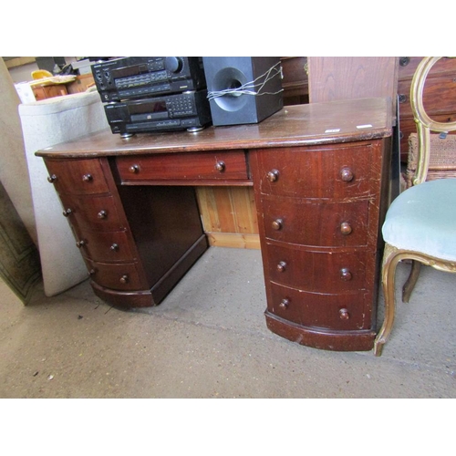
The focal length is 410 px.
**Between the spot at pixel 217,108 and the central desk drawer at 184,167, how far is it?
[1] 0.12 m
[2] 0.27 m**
2

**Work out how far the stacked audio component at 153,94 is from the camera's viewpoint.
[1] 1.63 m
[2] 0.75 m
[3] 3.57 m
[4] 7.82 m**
1

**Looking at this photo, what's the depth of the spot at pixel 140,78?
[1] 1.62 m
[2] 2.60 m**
1

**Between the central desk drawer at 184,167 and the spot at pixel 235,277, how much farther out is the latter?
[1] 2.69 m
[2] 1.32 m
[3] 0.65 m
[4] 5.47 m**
3

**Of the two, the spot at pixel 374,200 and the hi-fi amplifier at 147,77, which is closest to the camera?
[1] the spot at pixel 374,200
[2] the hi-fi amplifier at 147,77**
1

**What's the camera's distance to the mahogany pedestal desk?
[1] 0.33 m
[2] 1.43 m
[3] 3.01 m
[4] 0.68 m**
2

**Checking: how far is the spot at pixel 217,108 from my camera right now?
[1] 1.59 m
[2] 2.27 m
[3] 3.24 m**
1

